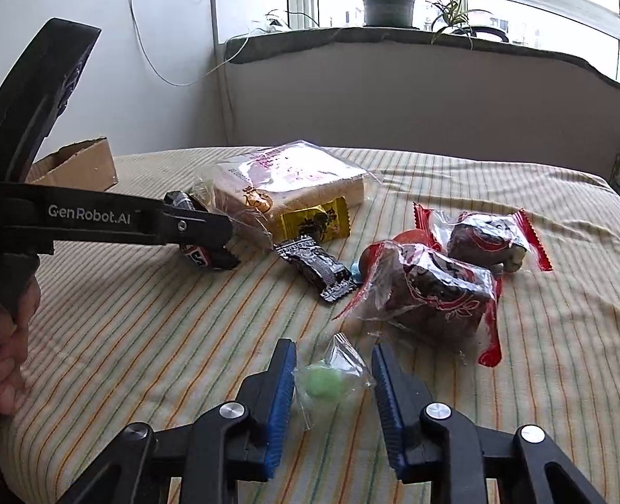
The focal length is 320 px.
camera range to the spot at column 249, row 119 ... 829 millimeters.
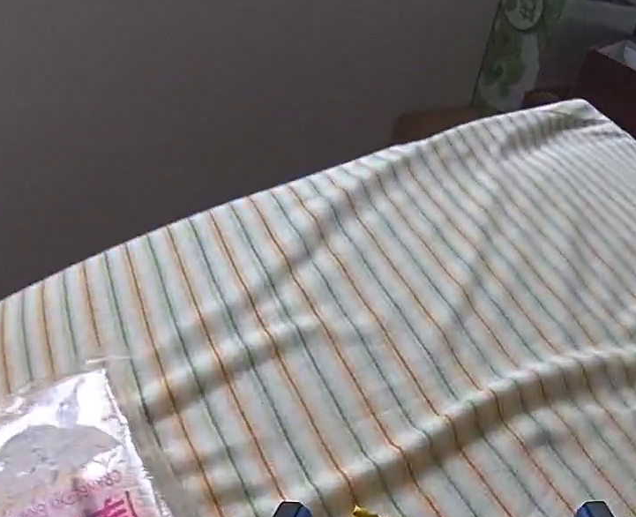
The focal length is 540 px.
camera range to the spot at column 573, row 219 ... 234 millimeters.
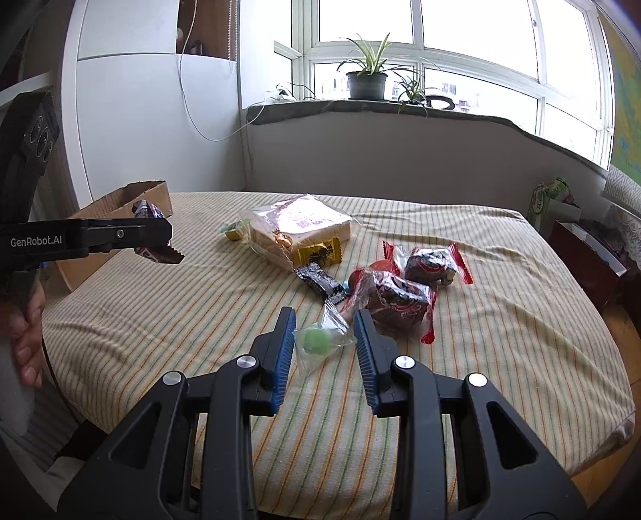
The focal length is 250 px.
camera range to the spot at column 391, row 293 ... 166 millimeters.
